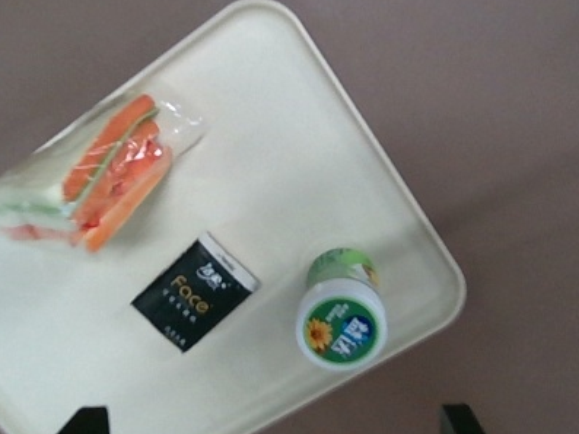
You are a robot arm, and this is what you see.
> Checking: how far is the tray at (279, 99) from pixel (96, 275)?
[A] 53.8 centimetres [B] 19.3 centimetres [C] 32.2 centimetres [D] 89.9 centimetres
[B]
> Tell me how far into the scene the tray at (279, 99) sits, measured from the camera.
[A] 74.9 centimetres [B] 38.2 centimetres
[B]
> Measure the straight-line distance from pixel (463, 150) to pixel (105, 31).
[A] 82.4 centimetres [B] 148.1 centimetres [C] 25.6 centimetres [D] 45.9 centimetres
[C]
